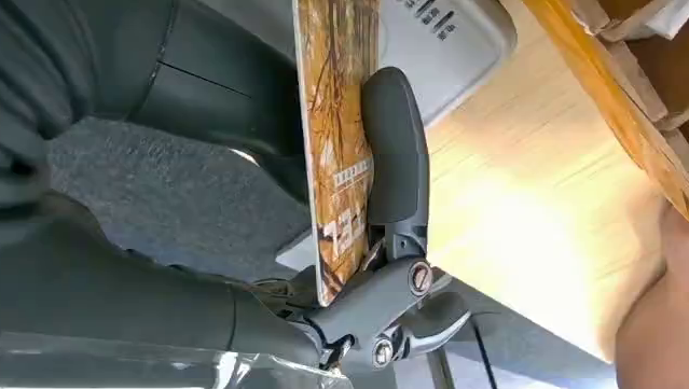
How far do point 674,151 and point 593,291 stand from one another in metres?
0.312

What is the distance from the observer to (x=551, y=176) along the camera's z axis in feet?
0.843

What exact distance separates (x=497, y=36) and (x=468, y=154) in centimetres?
9.3

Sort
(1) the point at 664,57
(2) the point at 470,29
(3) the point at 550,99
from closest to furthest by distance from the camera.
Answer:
(1) the point at 664,57
(2) the point at 470,29
(3) the point at 550,99

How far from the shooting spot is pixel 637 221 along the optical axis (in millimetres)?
304

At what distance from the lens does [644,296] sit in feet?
1.287

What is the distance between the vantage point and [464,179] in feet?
0.816

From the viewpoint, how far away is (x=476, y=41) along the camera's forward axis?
150 millimetres

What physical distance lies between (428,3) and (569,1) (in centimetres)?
5.6

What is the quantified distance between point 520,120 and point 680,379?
1.094 ft

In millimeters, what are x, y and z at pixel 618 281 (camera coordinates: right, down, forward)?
(224, 71, 366)

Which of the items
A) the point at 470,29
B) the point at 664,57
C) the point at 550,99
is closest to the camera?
the point at 664,57

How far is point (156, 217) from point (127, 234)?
11.4cm

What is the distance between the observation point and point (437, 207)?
0.263 meters

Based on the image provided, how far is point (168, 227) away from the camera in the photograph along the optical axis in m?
1.371

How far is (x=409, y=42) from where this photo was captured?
15.0 cm

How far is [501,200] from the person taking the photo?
0.267 m

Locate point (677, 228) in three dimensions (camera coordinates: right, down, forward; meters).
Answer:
(0.209, 0.022, 0.278)

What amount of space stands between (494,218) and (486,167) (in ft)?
0.154

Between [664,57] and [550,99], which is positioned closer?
[664,57]

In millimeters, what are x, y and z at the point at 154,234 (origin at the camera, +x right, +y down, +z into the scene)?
(-547, 115, 1383)
